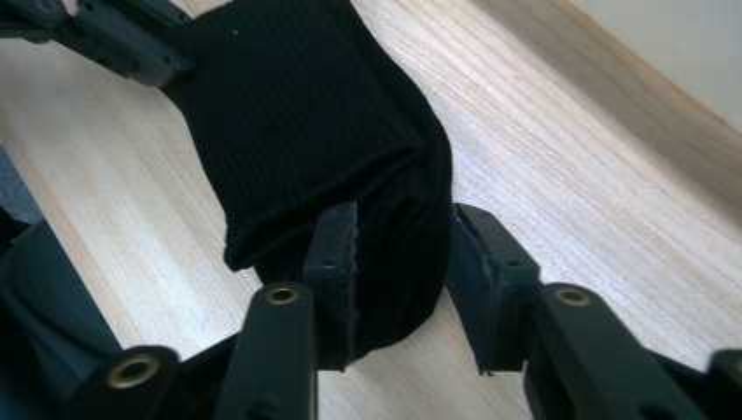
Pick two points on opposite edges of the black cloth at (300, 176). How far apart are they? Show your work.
Physical size ≈ 7.9 cm
Endpoints: (222, 205), (441, 126)
Size in pixels = √((441 − 222)² + (205 − 126)²) = 233 px
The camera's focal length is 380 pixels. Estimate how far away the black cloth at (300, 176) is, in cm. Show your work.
Distance = focal length × physical size / size in pixels = 380 × 7.9 / 233 = 12.9 cm
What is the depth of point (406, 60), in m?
0.157
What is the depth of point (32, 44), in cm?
20.2
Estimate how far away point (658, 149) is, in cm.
13.1
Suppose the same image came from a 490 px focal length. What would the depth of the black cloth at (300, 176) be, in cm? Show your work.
Distance = focal length × physical size / size in pixels = 490 × 7.9 / 233 = 16.6 cm
